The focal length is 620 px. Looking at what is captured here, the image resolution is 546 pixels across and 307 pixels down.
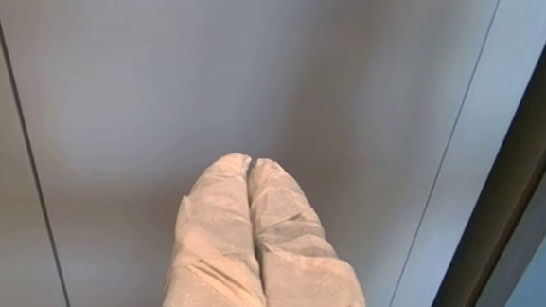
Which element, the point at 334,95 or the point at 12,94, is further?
the point at 334,95

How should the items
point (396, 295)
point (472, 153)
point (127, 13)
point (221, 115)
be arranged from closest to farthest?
point (127, 13) → point (221, 115) → point (472, 153) → point (396, 295)

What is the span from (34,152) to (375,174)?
39.0cm

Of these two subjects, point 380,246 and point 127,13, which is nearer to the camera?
point 127,13

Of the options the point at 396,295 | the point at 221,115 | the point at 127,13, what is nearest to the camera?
the point at 127,13

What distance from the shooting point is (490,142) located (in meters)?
0.765

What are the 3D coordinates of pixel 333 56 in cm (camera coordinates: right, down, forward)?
(5.5, -9.4, 63.2)

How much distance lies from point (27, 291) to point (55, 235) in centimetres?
11.3

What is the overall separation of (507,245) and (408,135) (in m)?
0.235

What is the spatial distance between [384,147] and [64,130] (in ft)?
1.167

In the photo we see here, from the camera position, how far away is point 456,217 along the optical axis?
0.842 metres

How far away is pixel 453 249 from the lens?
34.98 inches

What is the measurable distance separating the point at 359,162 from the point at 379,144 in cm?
3.1

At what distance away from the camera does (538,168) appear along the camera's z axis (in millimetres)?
768

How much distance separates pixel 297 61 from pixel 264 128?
0.274 ft

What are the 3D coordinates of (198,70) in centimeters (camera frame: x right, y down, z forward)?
(-7.5, -8.0, 60.5)

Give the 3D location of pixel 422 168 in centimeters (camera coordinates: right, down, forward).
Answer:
(17.2, 1.8, 76.7)

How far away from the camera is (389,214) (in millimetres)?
809

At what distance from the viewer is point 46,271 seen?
737 millimetres

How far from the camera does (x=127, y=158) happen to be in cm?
65.4

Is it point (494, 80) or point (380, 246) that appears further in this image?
point (380, 246)

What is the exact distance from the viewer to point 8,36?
1.754 feet

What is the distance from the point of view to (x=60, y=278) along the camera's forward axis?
751 mm
